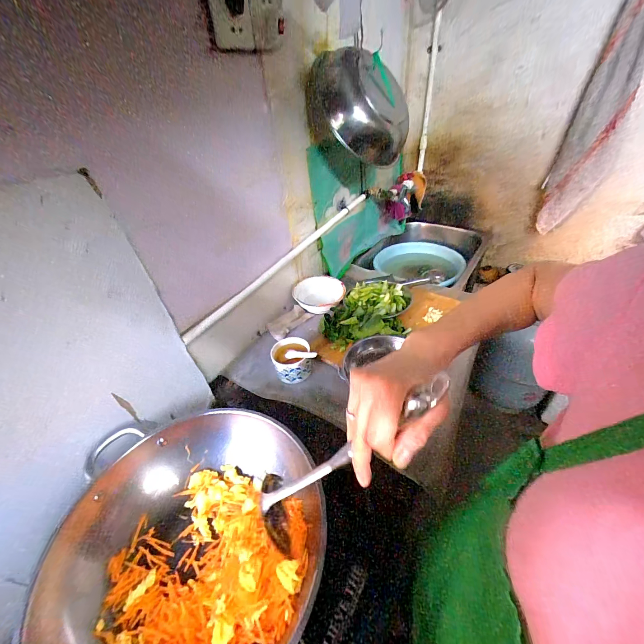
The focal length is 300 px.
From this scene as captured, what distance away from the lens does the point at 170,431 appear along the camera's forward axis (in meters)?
0.526

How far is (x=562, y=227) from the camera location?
3.601 ft

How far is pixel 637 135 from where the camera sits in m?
0.877

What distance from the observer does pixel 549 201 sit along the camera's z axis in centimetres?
105.9

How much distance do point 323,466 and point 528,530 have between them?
186mm

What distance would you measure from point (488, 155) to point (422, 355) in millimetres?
1195

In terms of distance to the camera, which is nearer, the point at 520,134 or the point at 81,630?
the point at 81,630

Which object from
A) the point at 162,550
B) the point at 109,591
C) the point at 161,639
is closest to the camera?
the point at 161,639

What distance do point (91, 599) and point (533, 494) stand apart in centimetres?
53.5

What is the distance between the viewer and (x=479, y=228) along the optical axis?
1.267 m

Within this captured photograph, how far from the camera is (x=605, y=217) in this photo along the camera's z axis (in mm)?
1021

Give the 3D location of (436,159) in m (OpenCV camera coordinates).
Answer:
(0.462, -0.656, 1.203)

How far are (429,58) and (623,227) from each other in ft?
2.967

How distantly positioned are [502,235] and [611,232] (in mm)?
332

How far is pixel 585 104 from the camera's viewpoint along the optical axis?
2.914 feet

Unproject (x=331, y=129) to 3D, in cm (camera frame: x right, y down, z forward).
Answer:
(2.3, -47.9, 74.1)

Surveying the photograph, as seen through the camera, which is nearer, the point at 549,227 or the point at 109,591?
the point at 109,591

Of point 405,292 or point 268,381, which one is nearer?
point 268,381

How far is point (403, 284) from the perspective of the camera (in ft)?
2.902

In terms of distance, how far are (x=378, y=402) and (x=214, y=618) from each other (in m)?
0.362

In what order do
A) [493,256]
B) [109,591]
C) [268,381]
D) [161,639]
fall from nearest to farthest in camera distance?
[161,639] < [109,591] < [268,381] < [493,256]

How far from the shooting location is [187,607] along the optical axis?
378 mm

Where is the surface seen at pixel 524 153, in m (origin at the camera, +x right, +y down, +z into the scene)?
(0.760, -0.634, 1.122)
